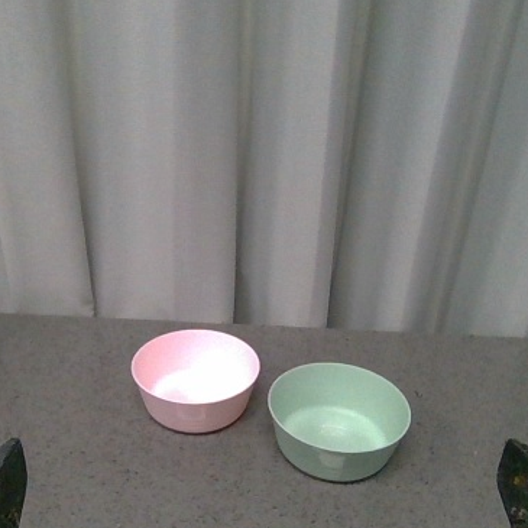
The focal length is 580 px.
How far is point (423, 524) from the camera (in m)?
0.436
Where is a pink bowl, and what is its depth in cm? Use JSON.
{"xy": [194, 376], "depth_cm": 59.6}
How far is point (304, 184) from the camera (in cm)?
61.4
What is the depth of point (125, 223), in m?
0.655
